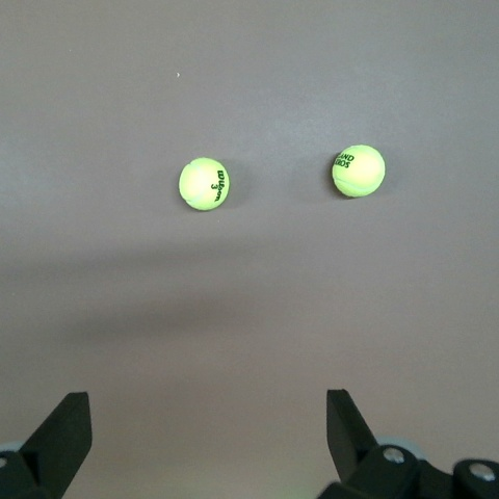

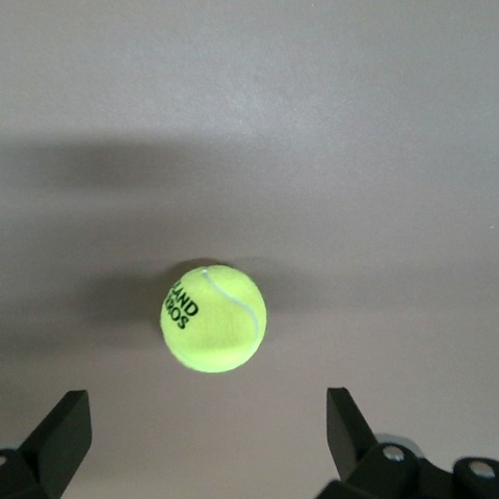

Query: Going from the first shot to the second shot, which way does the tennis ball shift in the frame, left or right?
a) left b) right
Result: a)
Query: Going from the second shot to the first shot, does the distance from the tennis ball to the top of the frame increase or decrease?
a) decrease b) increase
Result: a)
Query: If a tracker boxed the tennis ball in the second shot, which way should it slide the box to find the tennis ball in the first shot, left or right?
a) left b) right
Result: b)
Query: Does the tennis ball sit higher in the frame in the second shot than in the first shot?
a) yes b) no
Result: b)
